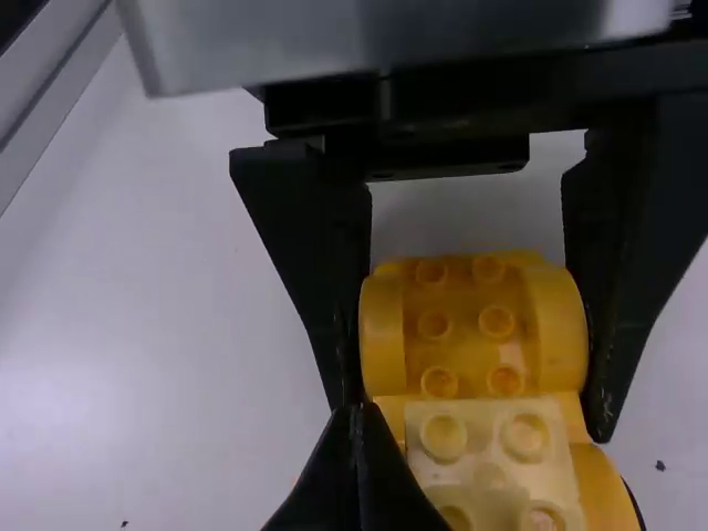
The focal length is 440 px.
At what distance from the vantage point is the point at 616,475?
0.288 feet

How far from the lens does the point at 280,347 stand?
14.7 cm

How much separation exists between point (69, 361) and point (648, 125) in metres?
0.19

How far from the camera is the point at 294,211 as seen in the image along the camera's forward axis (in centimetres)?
9.6

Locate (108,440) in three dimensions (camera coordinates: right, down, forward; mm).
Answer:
(-80, 55, 139)

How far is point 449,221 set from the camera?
0.16 metres

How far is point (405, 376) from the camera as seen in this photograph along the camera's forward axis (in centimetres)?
9.4

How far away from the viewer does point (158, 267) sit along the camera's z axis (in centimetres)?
17.3

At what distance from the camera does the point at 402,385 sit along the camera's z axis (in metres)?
0.10

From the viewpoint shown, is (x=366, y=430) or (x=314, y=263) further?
(x=314, y=263)

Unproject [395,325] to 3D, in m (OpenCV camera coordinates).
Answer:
(0.009, 0.012, 0.095)

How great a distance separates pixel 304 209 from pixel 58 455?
121mm

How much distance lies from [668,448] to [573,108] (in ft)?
0.31

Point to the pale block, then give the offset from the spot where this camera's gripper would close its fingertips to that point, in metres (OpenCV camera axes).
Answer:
[486,435], offset (0.026, -0.002, -0.007)

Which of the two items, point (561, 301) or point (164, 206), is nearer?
point (561, 301)

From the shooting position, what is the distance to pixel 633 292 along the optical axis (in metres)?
0.09

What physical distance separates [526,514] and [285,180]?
0.08 metres

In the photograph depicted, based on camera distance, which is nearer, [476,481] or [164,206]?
[476,481]
